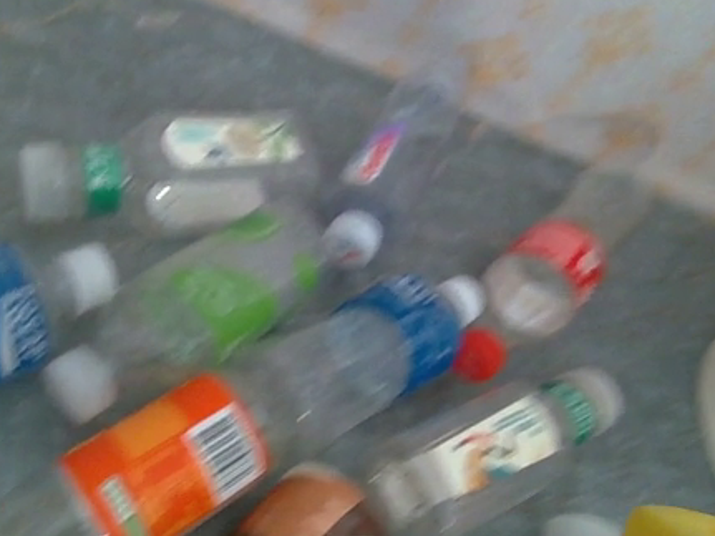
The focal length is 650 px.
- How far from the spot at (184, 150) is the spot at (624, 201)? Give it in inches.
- approx. 13.4 inches
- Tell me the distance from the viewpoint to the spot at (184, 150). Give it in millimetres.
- approx. 347 millimetres
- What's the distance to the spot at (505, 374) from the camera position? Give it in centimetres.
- approx. 44.0 centimetres
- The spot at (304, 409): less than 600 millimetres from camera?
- yep
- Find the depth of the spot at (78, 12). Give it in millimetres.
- approx. 446 millimetres
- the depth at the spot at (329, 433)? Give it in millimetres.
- approx. 305 millimetres
